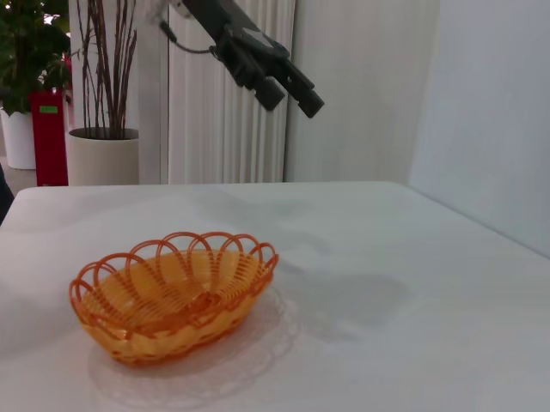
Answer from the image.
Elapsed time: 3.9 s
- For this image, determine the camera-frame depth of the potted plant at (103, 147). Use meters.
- Roughly 1.95 meters from the viewpoint.
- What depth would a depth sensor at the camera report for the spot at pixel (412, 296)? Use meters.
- It's about 0.48 meters away.
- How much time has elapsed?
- The elapsed time is 3.9 s.
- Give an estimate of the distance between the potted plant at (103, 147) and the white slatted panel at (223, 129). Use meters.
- Roughly 0.62 meters.
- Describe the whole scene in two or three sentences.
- An empty-looking orange woven basket with a looped rim sits on a shiny white table. A dark gripper-like device reaches in from the top of the view. Behind the table are plants in pale pots, a red object and white panels.
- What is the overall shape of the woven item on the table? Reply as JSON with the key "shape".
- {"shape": "oval"}
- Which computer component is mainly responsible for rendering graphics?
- The GPU
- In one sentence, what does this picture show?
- The picture shows an orange woven basket on a white table, with a dark gripper-like device above the table and potted plants in the background.
